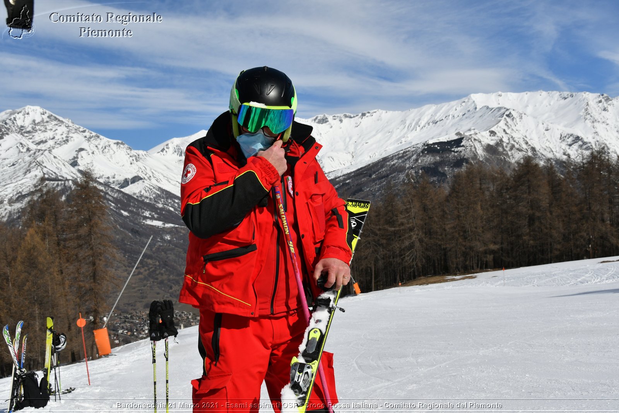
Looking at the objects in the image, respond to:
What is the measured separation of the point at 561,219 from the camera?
47.7 metres

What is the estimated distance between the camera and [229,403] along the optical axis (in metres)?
2.26

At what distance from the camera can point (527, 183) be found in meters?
48.5

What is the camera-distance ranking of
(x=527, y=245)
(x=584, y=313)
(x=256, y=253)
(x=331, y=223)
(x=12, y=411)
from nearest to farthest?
1. (x=256, y=253)
2. (x=331, y=223)
3. (x=12, y=411)
4. (x=584, y=313)
5. (x=527, y=245)

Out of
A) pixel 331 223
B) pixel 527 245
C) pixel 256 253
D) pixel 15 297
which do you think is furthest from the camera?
pixel 527 245

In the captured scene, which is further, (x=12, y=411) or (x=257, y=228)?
(x=12, y=411)

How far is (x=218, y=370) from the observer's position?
232cm

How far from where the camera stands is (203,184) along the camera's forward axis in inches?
94.3

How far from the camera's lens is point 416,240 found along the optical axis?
48.3 m

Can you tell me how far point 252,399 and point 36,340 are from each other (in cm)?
3412

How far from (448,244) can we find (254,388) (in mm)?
50445

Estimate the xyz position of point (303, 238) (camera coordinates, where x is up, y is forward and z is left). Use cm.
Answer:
(-18, 261, 4)

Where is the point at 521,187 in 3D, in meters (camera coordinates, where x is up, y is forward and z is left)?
(1.96, 48.56, -22.31)

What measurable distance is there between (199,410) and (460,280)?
35807 mm

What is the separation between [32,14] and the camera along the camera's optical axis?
509 centimetres

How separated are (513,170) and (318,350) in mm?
53686

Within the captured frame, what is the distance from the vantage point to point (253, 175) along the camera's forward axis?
2318 mm

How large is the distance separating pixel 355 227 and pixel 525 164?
50.5m

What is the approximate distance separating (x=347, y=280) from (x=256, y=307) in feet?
1.86

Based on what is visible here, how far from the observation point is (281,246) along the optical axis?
2570 millimetres

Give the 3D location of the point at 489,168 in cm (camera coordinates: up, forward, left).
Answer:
(506, 6088, -2377)

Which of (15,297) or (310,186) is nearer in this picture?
(310,186)

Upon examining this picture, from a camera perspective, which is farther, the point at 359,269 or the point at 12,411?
the point at 359,269
